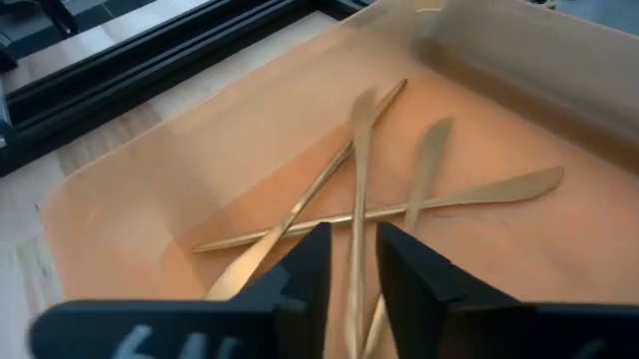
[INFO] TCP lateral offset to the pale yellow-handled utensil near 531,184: 4.4 in right
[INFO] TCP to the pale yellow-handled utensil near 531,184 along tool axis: 3.3 in
